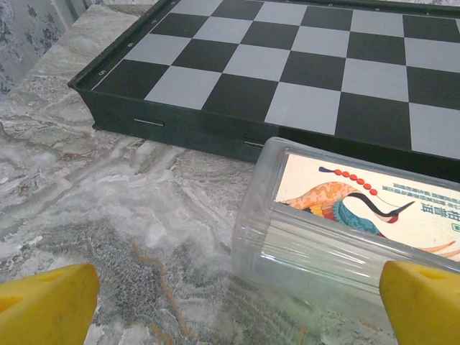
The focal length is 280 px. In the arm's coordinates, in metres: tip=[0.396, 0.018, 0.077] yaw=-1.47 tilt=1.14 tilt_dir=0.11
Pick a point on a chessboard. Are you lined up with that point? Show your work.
Chessboard: at (302, 65)
Spot straight below the gripper: (240, 320)
Offset right in the picture: about 0.045 m
Offset up in the picture: about 0.151 m
Picture right, in the arm's axes = (cos(yaw), sin(yaw)) = (cos(-1.47), sin(-1.47)) = (0.101, -0.995)
Picture up, in the arm's axes = (-sin(yaw), cos(yaw)) = (0.995, 0.101)
Move = offset right * picture right + offset up * picture up = 0.045 * (0.101, -0.995) + 0.151 * (0.995, 0.101) = (0.155, -0.030) m
Target = tip + move = (0.396, 0.018) + (0.155, -0.030) = (0.551, -0.012) m
Length of the move = sqrt(0.155^2 + (-0.030)^2) = 0.158 m
Lined up (within 0.02 m)? 0.158 >= 0.02, so no
